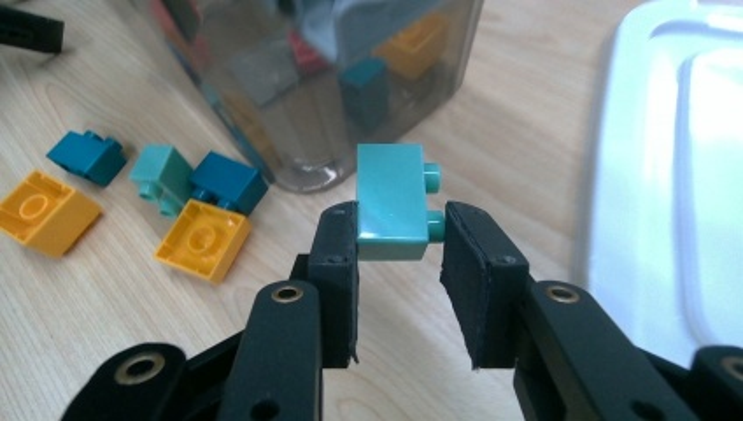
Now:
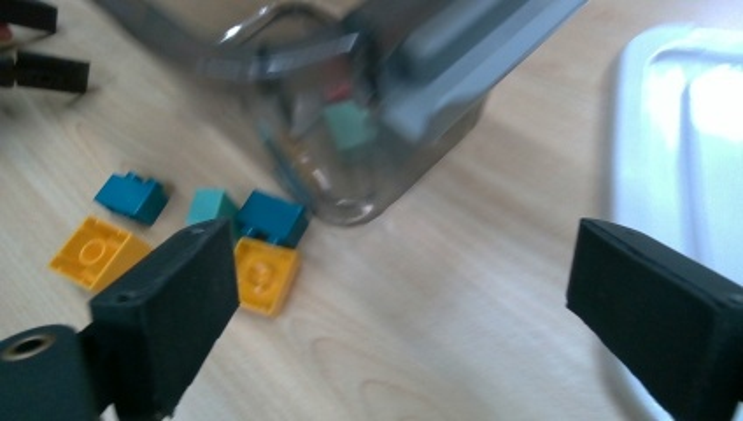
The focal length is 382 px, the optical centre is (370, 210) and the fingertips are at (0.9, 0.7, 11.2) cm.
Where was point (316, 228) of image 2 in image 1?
[274, 195]
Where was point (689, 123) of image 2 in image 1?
[686, 101]
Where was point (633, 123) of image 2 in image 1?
[623, 96]
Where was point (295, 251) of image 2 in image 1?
[245, 217]
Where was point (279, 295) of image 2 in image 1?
[221, 261]
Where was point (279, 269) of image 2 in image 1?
[225, 235]
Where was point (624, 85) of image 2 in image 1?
[618, 57]
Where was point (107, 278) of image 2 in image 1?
[44, 233]
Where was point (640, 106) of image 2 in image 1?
[633, 79]
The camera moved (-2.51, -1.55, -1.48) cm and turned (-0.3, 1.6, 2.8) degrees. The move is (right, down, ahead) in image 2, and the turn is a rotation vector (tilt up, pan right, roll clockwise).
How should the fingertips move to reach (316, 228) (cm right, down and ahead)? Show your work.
Match in image 1: (274, 195)
Lens distortion: small
With the camera's turn undone = (274, 195) rotated by (0.3, -1.6, -2.8) degrees = (262, 198)
Shift in x = 262 − 316 = -54 px
Pixels from centre = 262 − 370 = -108 px
Depth = (focal length × move right − pixels from centre × move ahead) / shift = (382 × (-2.51) − (-108) × (-1.48)) / (-54) = (-958.82 − 159.84) / (-54) = -1118.66 / (-54) = 20.7 cm
Right of the camera = (x − centre x) × depth / focal length = (316 − 370) × 20.7 / 382 = -2.9 cm
Down from the camera = (y − centre y) × depth / focal length = (228 − 210) × 20.7 / 382 = 1.0 cm
Offset = (right, down, depth) − fingertips = (-2.9, 1.0, 20.7) − (0.9, 0.7, 11.2) = (-3.8, 0.3, 9.5) cm
Would the fingertips close on that exact spot? no
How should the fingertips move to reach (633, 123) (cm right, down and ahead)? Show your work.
Match in image 1: (623, 96)
Lens distortion: small
With the camera's turn undone = (623, 96) rotated by (0.3, -1.6, -2.8) degrees = (603, 84)
Shift in y = 84 − 123 = -39 px
Pixels from centre = 84 − 210 = -126 px
Depth = (focal length × move down − pixels from centre × move ahead) / shift = (382 × (-1.55) − (-126) × (-1.48)) / (-39) = (-592.1 − 186.48) / (-39) = -778.58 / (-39) = 20.0 cm
Right of the camera = (x − centre x) × depth / focal length = (633 − 370) × 20.0 / 382 = 13.8 cm
Down from the camera = (y − centre y) × depth / focal length = (123 − 210) × 20.0 / 382 = -4.6 cm
Offset = (right, down, depth) − fingertips = (13.8, -4.6, 20.0) − (0.9, 0.7, 11.2) = (12.9, -5.3, 8.8) cm
Would the fingertips close on that exact spot? no
